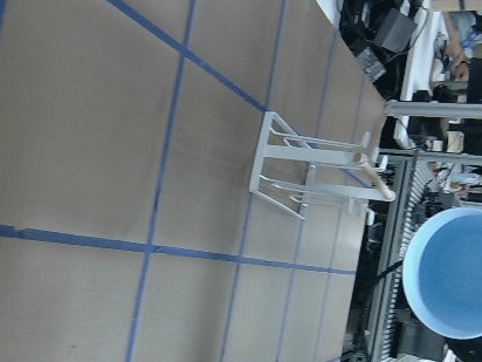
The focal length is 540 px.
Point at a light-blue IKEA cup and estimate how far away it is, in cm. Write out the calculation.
Position in the image: (463, 264)
Edges: (463, 207), (463, 339)
Size in pixels = 339 - 207 = 132 px
Physical size ~ 10.1 cm
Distance = focal length * physical size / size in pixels = 540 * 10.1 / 132 = 41.3 cm
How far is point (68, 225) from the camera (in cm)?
52.1
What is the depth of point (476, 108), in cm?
140.7
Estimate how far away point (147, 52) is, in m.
0.58
